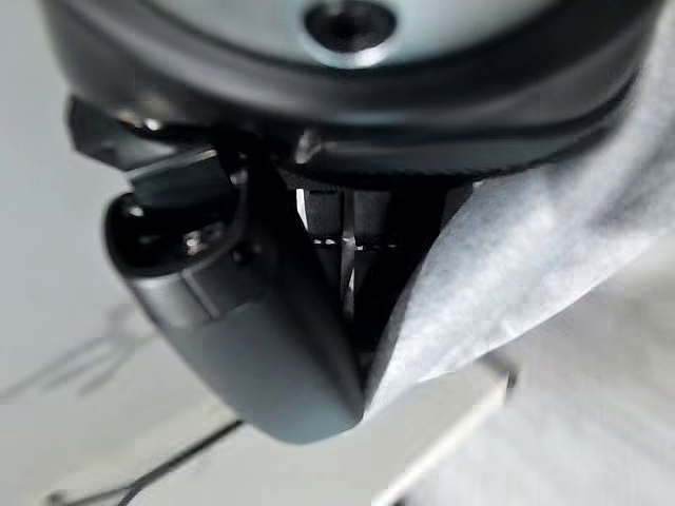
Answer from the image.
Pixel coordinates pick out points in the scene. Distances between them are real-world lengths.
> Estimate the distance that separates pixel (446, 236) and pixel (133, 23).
In the real scene, pixel (446, 236) and pixel (133, 23) are separated by 8.8 cm, point to point.
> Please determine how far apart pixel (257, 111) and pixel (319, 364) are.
distance from pixel (257, 111) to pixel (319, 364) is roughly 6.2 cm
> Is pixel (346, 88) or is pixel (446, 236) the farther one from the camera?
When pixel (346, 88) and pixel (446, 236) are compared by camera distance, the farther is pixel (446, 236).
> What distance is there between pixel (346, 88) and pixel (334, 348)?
distance from pixel (346, 88) to pixel (334, 348) is roughly 6.4 cm
